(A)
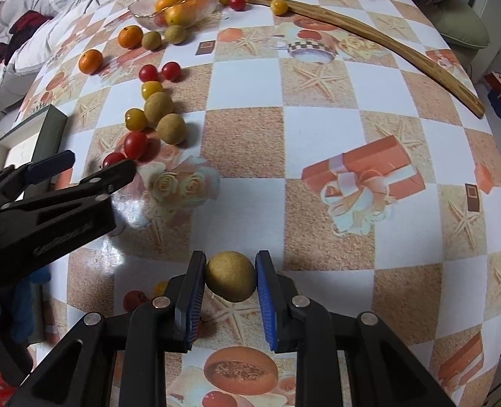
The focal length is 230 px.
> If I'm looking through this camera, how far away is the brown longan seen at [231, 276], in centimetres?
10.3
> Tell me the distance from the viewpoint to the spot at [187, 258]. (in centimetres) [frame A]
15.9
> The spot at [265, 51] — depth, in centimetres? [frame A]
19.9
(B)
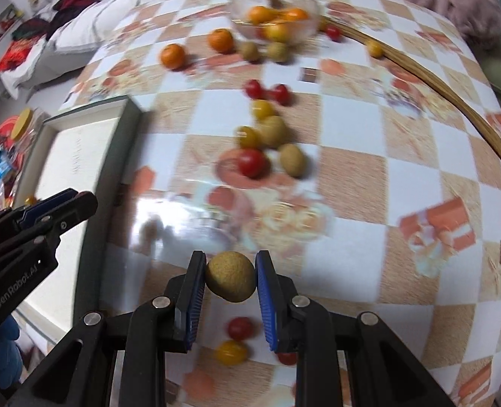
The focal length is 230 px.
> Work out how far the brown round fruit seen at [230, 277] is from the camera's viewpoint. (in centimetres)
10.2
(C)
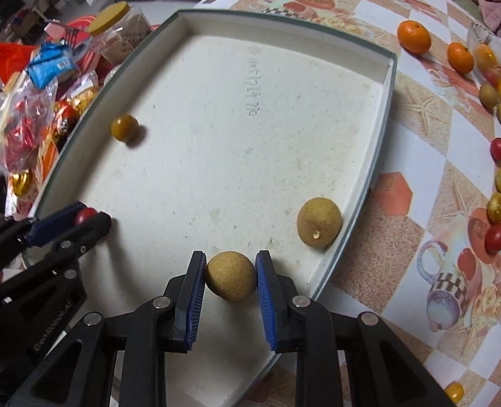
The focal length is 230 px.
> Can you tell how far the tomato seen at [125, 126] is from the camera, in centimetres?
15.4
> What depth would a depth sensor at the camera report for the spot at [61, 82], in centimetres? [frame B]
136.4
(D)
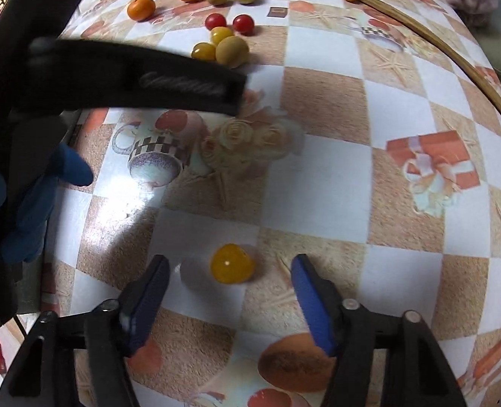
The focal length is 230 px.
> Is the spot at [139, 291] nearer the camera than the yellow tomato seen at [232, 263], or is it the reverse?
spot at [139, 291]
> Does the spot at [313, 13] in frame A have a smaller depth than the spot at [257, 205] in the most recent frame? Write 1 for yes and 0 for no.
0
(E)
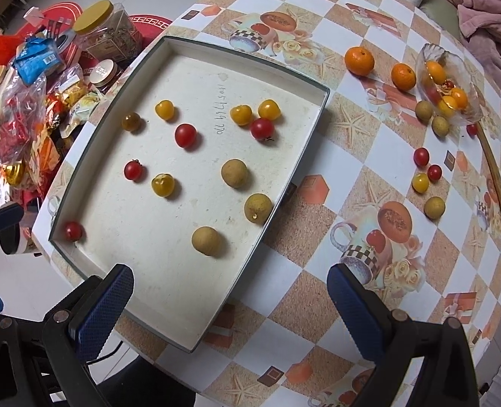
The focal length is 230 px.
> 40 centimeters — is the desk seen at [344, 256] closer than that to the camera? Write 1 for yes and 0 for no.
1
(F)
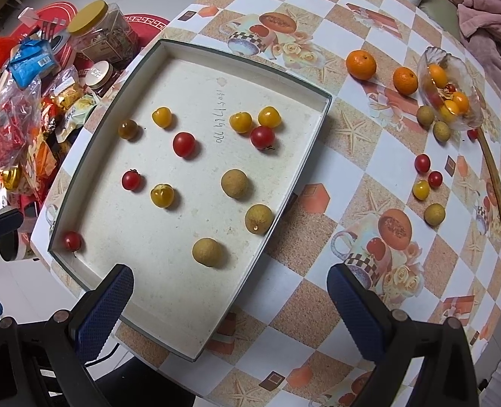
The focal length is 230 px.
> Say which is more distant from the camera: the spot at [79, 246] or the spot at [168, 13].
spot at [168, 13]
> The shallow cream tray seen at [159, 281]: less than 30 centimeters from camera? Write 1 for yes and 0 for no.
1
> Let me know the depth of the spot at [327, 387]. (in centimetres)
20.8
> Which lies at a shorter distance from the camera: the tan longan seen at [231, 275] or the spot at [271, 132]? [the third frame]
tan longan seen at [231, 275]
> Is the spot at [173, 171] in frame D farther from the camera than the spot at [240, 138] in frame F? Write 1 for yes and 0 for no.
0
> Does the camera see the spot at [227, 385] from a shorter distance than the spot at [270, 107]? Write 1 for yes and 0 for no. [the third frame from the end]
1
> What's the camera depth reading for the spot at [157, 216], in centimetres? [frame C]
15.1
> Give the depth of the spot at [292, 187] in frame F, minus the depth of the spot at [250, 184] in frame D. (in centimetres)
5.6
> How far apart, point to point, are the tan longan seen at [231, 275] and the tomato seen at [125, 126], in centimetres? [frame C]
13.7
